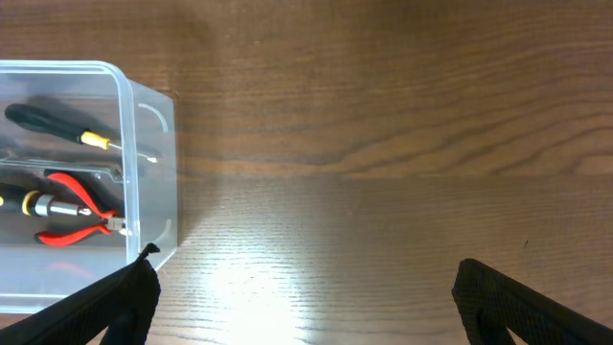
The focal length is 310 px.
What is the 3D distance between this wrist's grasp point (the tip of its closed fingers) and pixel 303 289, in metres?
0.244

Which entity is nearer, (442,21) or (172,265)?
(442,21)

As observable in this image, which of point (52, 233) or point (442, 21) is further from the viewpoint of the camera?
point (52, 233)

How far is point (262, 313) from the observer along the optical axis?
0.328 metres

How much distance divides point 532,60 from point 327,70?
0.192 metres

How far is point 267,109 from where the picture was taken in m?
0.307

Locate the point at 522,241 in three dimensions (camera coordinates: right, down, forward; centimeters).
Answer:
(21.7, 6.9, 30.5)

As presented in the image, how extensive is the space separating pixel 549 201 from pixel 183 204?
364 millimetres

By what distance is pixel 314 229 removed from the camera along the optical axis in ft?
1.037

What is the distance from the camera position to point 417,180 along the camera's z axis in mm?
306

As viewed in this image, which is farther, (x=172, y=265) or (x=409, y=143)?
(x=172, y=265)

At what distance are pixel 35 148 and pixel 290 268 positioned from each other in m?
0.295

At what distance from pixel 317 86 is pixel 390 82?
0.070m

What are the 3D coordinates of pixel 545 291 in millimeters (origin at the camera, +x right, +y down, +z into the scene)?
(242, 121, 308)

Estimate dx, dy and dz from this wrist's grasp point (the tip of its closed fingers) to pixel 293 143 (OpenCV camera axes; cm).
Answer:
(-1.0, -6.2, 21.4)

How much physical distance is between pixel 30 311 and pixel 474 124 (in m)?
0.408

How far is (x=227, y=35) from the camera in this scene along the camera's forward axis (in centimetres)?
30.3

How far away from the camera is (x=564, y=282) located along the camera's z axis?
306 mm

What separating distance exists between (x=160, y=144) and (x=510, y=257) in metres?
0.361

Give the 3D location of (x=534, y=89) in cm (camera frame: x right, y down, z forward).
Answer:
(21.9, -7.7, 29.1)

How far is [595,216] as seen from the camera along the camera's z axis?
0.980 feet

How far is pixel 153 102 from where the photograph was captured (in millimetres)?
294

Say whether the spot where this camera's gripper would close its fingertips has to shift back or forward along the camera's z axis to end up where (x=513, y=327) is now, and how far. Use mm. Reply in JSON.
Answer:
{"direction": "back", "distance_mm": 24}

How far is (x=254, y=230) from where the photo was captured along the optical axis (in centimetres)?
32.0

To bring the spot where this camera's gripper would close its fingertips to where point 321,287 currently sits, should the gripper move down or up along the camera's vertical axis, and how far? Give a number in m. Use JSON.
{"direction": "down", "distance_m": 0.085}
